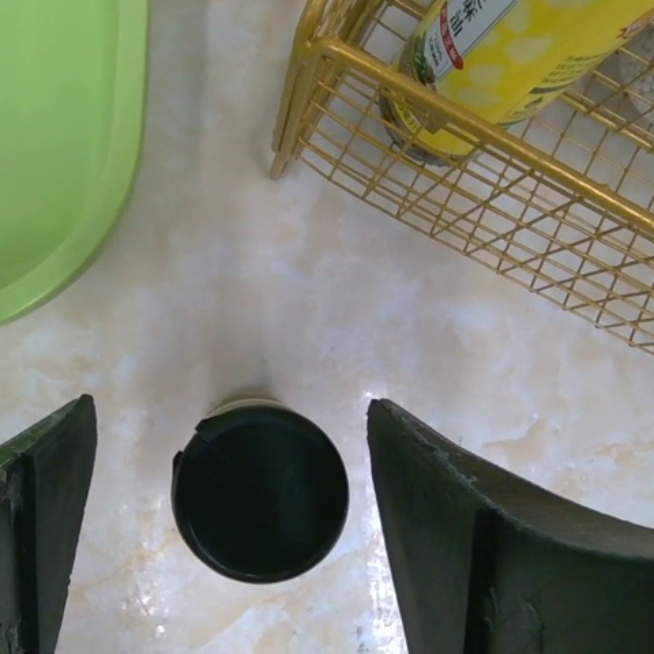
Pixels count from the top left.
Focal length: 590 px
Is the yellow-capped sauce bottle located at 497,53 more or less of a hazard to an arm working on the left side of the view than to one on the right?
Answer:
less
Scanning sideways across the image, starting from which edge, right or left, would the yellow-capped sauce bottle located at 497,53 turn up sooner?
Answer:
right
